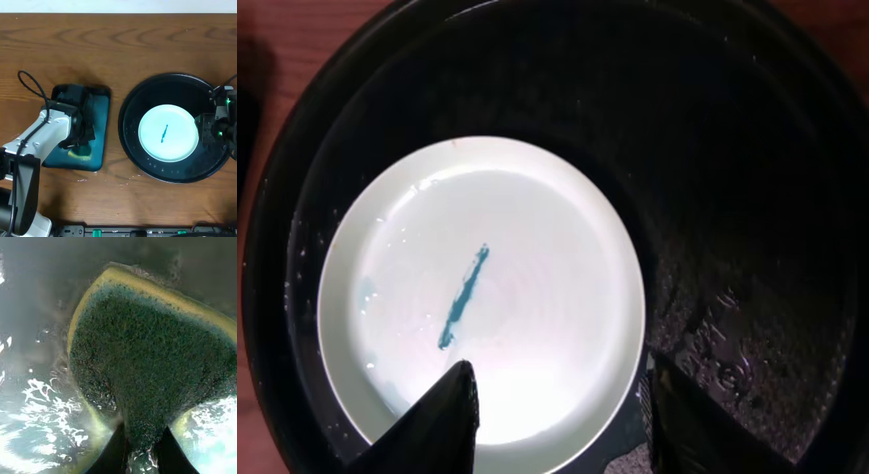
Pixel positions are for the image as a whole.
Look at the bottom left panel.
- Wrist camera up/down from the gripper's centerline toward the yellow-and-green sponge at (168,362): up
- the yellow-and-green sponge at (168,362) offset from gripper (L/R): 1 centimetre right
